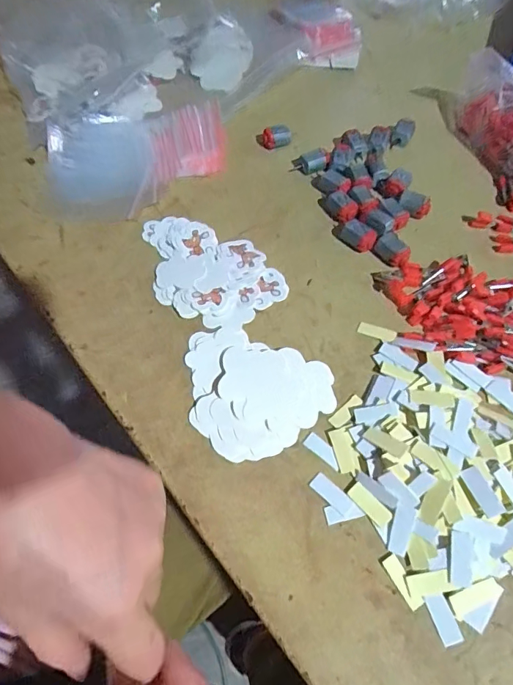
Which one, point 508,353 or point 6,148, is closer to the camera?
point 508,353

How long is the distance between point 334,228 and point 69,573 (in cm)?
32.4

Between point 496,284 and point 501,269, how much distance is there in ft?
0.12

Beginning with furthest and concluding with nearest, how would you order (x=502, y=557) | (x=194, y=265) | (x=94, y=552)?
1. (x=194, y=265)
2. (x=502, y=557)
3. (x=94, y=552)

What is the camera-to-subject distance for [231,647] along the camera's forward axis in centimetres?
70.5

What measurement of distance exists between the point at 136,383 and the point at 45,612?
153 millimetres

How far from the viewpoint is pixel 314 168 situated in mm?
424

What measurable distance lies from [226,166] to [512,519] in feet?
1.22

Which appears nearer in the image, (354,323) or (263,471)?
(263,471)

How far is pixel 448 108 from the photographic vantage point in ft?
1.54

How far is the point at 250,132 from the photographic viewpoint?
0.45 m

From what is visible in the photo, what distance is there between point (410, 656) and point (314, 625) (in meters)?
0.05

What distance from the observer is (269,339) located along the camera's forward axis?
12.94 inches

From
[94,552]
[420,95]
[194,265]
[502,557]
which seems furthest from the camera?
[420,95]

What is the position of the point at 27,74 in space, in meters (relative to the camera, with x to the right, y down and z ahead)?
(-0.258, -0.302, 0.493)

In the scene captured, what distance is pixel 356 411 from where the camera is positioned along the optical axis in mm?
296

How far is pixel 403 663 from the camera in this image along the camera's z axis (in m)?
0.23

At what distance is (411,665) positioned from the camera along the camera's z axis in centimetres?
22.8

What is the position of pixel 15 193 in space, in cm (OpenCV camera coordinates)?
(-23.4, -14.4, 42.5)

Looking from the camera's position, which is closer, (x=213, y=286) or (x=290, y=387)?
(x=290, y=387)

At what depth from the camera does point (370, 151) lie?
43.4 cm

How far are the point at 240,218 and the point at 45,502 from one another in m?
0.29

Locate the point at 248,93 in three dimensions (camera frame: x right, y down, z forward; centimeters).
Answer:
(-0.9, -28.0, 49.2)
